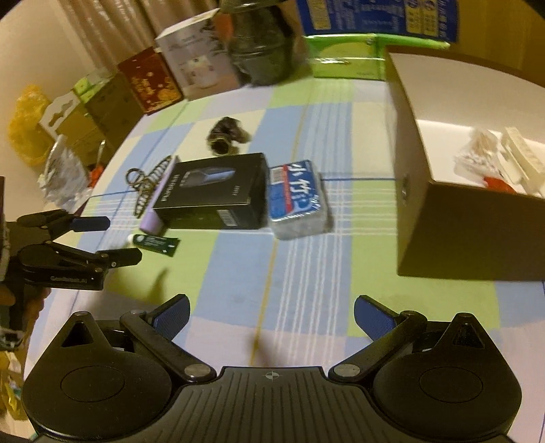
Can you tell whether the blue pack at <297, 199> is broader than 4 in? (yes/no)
No
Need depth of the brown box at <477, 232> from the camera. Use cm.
12.4 cm
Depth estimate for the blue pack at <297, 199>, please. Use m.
0.241 m
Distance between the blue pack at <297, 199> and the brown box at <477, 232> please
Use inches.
6.4 in
